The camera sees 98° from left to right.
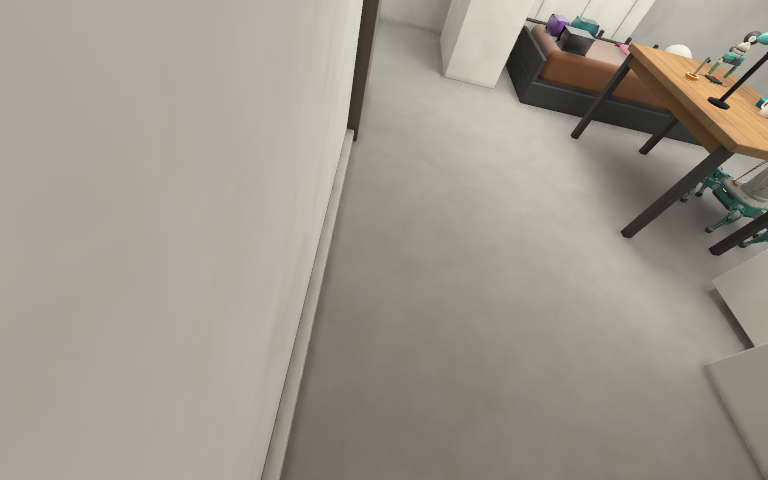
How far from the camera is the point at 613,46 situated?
3.35 m

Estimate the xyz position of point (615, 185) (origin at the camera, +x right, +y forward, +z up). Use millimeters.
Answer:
(1854, 2667, 436)

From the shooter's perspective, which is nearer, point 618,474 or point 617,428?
point 618,474

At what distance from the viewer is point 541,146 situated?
2.82 meters

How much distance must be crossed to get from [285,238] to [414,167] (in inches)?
67.09

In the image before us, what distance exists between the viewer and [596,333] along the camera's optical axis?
5.663 ft

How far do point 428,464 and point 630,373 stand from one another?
3.692 feet

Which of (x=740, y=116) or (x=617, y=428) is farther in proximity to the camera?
(x=740, y=116)

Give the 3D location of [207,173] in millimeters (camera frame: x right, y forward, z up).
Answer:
(-152, 287, 57)

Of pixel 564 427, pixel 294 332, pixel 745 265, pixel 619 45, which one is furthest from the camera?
pixel 619 45

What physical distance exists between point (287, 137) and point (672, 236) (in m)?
2.89

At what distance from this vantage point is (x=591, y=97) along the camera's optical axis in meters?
3.17

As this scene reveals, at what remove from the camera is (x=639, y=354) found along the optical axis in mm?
1698

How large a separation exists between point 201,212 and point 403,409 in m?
1.26

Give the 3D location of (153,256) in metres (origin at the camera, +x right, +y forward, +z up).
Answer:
(-0.157, 0.227, -0.011)

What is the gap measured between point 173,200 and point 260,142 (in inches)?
7.97

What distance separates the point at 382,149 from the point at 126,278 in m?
2.24

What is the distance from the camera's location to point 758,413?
1483 mm

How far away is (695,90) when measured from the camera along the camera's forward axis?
2.05 meters

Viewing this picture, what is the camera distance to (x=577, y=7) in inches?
135.00

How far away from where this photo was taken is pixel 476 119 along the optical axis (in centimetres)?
288.3

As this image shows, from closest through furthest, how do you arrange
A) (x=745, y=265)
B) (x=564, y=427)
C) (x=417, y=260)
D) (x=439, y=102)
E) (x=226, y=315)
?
(x=226, y=315)
(x=564, y=427)
(x=417, y=260)
(x=745, y=265)
(x=439, y=102)

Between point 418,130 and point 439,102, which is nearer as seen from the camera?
point 418,130
